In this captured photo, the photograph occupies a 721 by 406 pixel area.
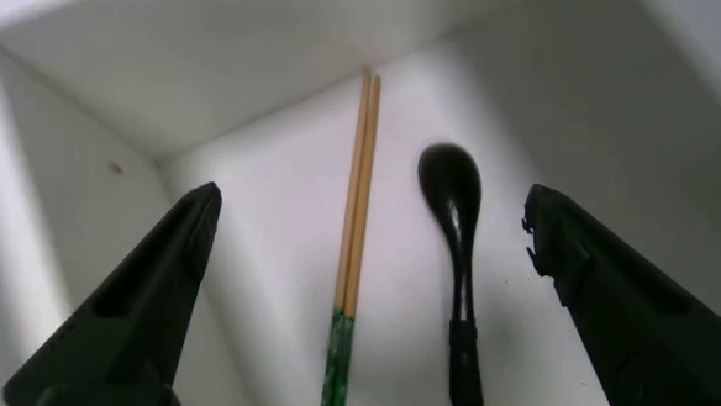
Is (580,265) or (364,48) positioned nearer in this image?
(580,265)

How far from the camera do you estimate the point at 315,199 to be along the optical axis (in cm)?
25.3

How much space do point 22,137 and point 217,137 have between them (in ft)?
0.416

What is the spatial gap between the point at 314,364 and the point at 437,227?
0.361ft

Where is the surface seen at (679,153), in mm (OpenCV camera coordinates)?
(176, -27, 226)

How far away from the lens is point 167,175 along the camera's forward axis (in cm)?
26.2

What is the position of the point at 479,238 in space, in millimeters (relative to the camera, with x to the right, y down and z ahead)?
(68, 21, 236)

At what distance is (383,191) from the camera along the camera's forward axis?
24.7cm

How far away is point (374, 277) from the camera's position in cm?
23.7

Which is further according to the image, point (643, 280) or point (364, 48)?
point (364, 48)

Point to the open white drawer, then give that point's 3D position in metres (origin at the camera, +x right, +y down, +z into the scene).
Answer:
(67, 268), at (-0.102, 0.023, 0.136)

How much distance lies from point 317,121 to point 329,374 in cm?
15.7

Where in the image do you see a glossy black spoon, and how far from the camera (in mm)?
[457, 268], 230 mm

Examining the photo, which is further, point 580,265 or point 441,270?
point 441,270

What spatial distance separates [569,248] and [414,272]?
141 mm

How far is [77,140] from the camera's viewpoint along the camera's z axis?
0.597ft

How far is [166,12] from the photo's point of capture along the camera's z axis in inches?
7.04

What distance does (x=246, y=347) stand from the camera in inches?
9.69

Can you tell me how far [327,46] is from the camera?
24.0cm
